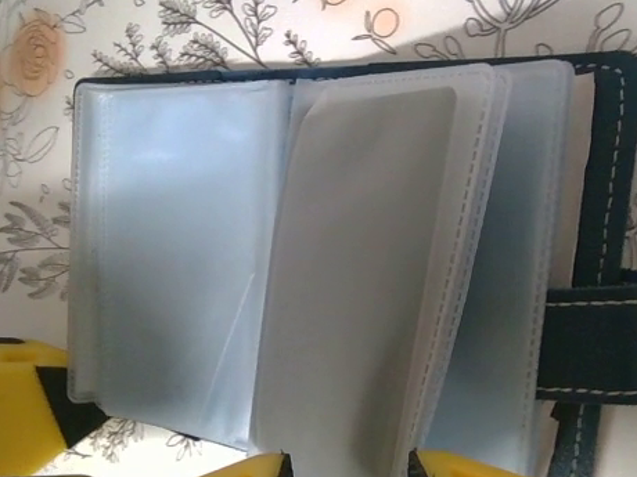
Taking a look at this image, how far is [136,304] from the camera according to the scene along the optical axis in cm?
15.6

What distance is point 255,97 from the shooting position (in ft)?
0.448

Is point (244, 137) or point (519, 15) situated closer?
point (519, 15)

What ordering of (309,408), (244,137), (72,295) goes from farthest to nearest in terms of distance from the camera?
1. (72,295)
2. (244,137)
3. (309,408)

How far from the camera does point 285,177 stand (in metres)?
0.125

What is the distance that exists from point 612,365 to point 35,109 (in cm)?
19.8

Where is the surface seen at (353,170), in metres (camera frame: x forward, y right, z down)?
(0.109, 0.007, -0.013)

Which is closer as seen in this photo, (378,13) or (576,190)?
(576,190)

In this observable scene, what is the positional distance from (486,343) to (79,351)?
0.122 m

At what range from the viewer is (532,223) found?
0.331ft

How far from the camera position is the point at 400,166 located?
101 mm

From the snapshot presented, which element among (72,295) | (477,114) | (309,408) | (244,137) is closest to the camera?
(477,114)

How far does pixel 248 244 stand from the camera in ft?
0.448

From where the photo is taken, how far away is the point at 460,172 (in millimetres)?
91

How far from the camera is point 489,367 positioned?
0.103 metres

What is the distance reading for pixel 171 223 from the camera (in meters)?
0.149

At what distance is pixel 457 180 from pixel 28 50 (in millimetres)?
176

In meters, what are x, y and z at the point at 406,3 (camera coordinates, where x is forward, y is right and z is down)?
(0.128, 0.021, -0.055)

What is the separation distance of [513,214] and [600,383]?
3.6 cm

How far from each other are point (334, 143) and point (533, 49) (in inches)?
1.84

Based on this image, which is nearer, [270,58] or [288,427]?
[288,427]

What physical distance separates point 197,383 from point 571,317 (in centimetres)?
9.7

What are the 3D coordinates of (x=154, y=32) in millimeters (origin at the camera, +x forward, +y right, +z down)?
(168, -49, -62)
